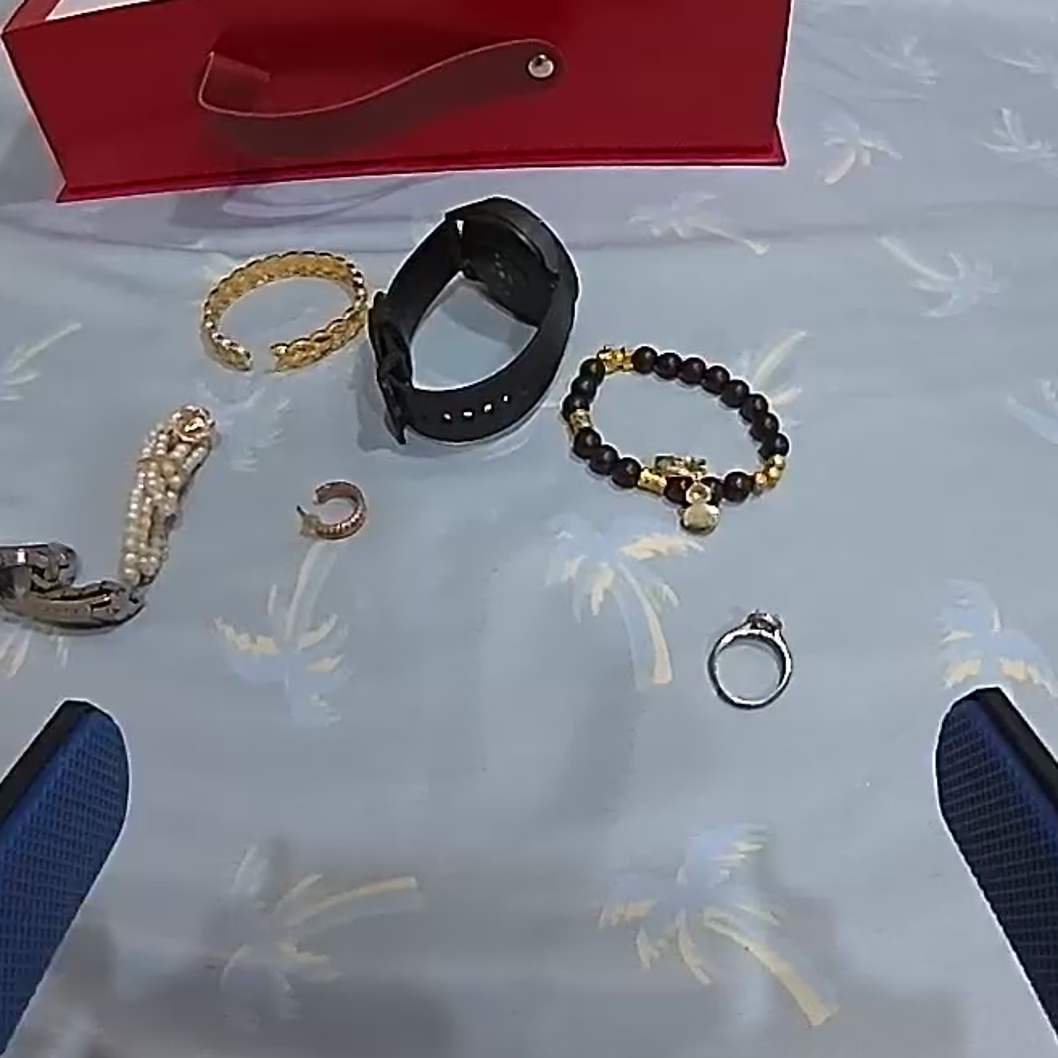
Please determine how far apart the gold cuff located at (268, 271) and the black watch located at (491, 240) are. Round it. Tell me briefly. roughly 10 centimeters
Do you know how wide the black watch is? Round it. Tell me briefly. Roughly 8 centimeters.
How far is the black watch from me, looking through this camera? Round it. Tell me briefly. Maybe 31 centimeters.
